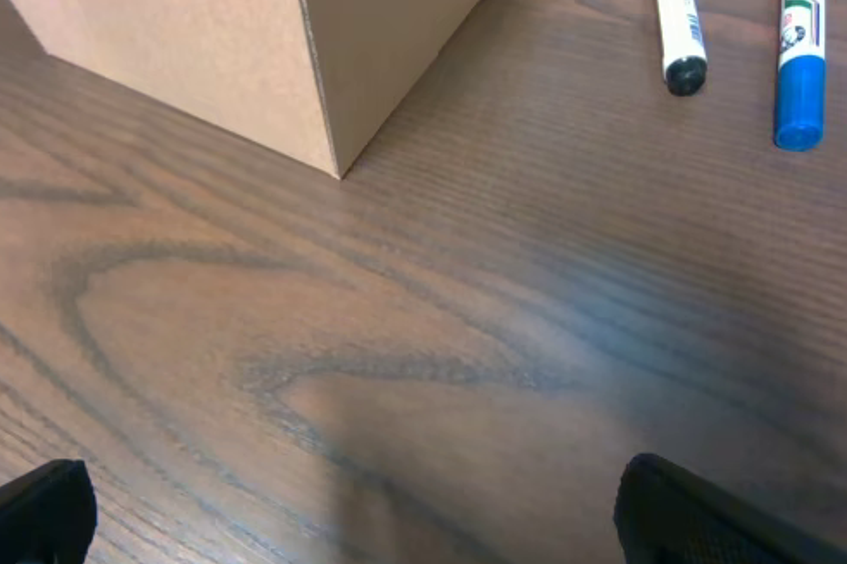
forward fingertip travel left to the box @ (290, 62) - 5.1in
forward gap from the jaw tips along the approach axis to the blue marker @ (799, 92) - 6.3in
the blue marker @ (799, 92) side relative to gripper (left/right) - Right
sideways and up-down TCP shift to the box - Left by 0.8in, then up by 2.5in
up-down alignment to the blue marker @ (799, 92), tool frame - Up by 2.1in
